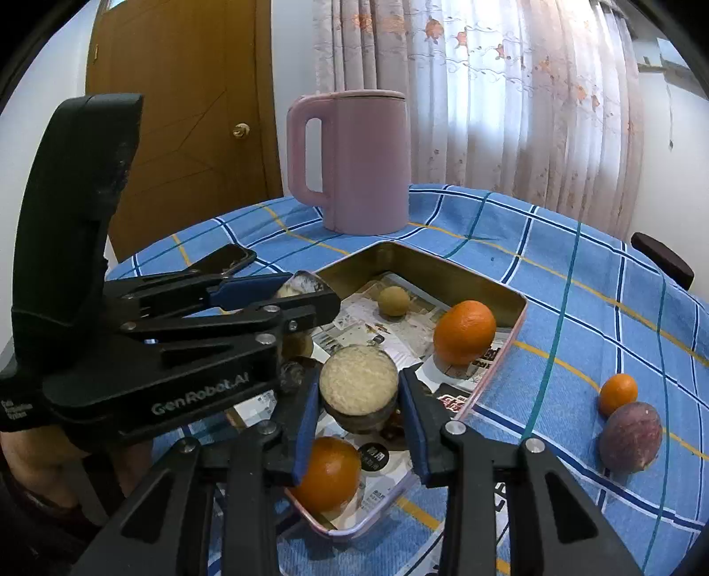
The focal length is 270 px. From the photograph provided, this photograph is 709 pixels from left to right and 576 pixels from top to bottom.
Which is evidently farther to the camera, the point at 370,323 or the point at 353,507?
the point at 370,323

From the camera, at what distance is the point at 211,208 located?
89.5cm

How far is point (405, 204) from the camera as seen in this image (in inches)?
15.49

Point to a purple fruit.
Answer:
[634, 437]

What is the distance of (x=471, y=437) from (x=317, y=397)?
0.199ft

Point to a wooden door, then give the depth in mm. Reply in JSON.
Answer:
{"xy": [186, 111], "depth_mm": 639}

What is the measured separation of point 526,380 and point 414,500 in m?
0.120

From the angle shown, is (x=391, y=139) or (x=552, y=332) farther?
(x=391, y=139)

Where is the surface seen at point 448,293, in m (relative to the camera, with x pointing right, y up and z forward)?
(0.082, 0.011, 0.234)

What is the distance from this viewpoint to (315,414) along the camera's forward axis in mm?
99

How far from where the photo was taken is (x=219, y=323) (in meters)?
0.090

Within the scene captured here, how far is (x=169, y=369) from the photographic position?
6.4 cm

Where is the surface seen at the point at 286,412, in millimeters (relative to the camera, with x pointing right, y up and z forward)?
(-25, -37, 87)

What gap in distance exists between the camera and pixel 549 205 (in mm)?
1115

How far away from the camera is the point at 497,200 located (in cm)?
35.9

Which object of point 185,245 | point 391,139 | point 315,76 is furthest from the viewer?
point 315,76

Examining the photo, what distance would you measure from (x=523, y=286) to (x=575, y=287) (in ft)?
0.266

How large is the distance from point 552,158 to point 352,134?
1288mm

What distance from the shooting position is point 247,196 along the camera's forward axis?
3.092 ft
